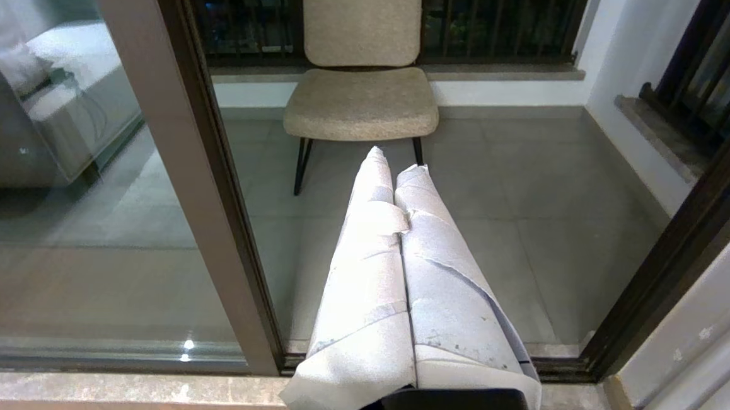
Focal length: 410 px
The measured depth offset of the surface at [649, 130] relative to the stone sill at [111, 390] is 1.6 ft.
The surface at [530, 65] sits 7.2 ft from the camera.
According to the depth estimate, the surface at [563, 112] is 7.4 ft from the camera.
